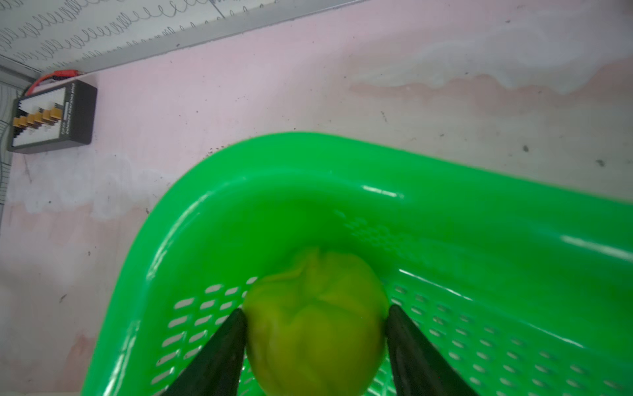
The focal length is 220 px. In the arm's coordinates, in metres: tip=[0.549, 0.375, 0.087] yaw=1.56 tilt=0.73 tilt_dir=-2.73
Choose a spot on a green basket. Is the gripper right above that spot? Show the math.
Green basket: pixel (539, 339)
Spot straight below the gripper: (314, 320)
Error right in the image ≈ 0.097 m
Error up in the image ≈ -0.011 m
Image right, in the arm's axes = (cos(yaw), sin(yaw)) = (cos(1.56), sin(1.56)) = (0.011, 1.000)
Image up, in the arm's axes = (-sin(yaw), cos(yaw)) = (-1.000, 0.011)
Move = error right × image right + error up × image up = 0.097 × (0.011, 1.000) + (-0.011) × (-1.000, 0.011) = (0.012, 0.097) m
Target = tip + move = (0.549, 0.375) + (0.012, 0.097) = (0.561, 0.472) m
Length of the move = √(0.012² + 0.097²) = 0.098 m
Lined up (within 0.02 m)? 0.098 ≥ 0.02, so no
